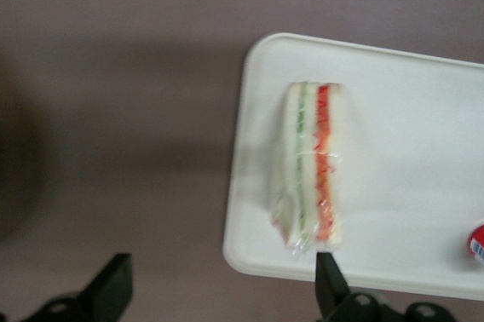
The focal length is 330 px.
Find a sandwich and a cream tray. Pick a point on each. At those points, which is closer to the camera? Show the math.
Sandwich: at (311, 167), depth ≈ 26.2 cm
Cream tray: at (421, 141), depth ≈ 33.9 cm
Compare the depths: 26.2 < 33.9
Closer to the camera: sandwich
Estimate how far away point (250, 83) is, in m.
0.322
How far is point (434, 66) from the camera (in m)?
0.319
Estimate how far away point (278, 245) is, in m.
0.369
